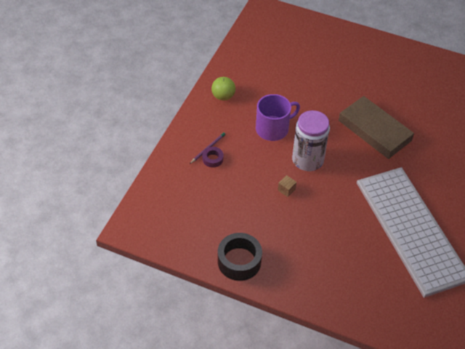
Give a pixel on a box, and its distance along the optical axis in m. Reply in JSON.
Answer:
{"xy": [375, 127], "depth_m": 2.131}

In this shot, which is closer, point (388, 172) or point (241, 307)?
point (388, 172)

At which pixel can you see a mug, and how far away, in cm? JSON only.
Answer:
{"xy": [274, 110], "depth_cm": 217.2}

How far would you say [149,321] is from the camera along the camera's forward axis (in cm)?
251.2

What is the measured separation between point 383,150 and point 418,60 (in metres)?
0.392

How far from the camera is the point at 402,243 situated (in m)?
1.926

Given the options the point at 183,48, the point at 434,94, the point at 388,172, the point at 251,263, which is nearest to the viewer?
the point at 251,263

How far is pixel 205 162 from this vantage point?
207.6 centimetres

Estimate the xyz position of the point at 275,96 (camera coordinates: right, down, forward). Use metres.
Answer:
(0.116, -0.210, 2.126)

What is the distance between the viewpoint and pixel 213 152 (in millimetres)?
2098

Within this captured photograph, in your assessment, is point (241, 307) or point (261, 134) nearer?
point (261, 134)

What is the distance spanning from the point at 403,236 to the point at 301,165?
322mm

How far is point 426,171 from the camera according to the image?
2.086m

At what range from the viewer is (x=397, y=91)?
2262 mm

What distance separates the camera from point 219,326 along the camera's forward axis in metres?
2.506

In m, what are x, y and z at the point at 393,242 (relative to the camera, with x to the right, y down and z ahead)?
(0.393, 0.166, 1.933)

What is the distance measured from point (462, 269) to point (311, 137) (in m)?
0.481

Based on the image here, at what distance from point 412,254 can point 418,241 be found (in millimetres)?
43

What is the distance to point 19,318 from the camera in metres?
2.509
